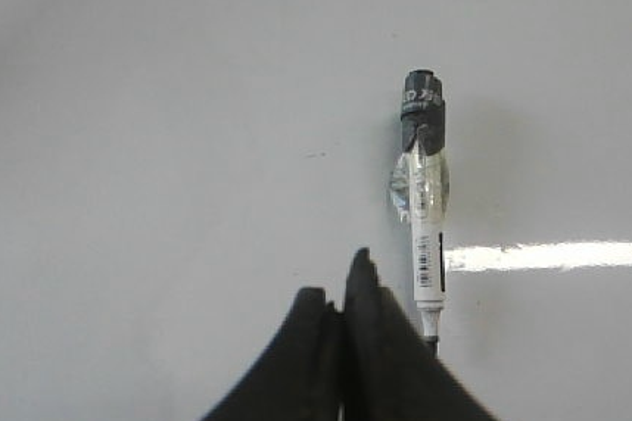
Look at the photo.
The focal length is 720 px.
> Would you say the marker near 420,177 is less than 0.1 metres from the gripper's fingertips?
(A) No
(B) Yes
(A) No
